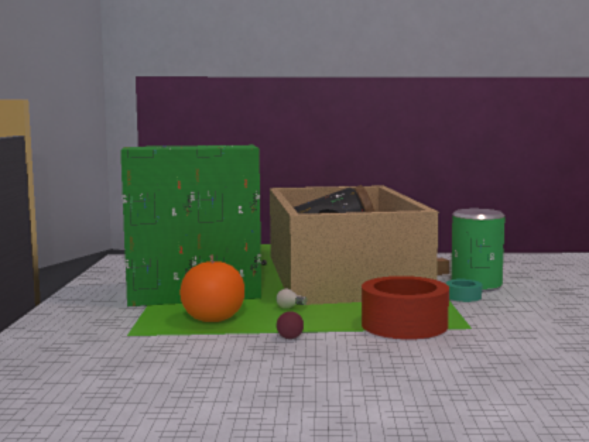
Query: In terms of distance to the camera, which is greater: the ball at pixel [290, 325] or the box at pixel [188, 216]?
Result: box
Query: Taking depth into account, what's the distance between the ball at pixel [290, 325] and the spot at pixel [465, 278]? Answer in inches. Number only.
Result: 12.7
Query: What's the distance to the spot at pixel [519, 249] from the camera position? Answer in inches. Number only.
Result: 60.7
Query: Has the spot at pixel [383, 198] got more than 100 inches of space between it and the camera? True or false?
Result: False.
